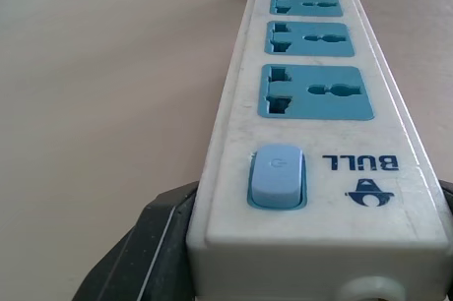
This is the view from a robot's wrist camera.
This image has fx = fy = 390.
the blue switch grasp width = 1 centimeter
